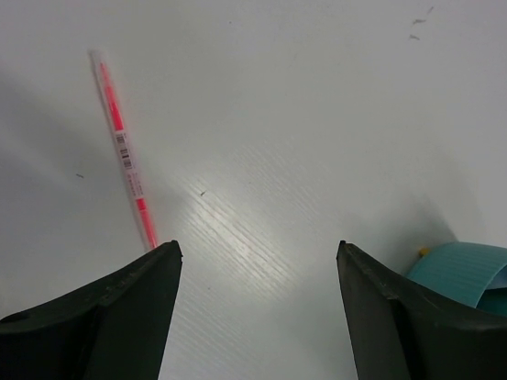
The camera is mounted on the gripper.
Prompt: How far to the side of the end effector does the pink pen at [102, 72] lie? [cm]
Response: About 10.7 centimetres to the left.

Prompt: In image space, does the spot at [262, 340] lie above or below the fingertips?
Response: The spot at [262, 340] appears below the fingertips in the image.

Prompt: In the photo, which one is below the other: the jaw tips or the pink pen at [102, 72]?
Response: The jaw tips appear below the pink pen at [102, 72] in the photo.

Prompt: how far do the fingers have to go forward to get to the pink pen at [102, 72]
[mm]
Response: That'd be 141 millimetres.

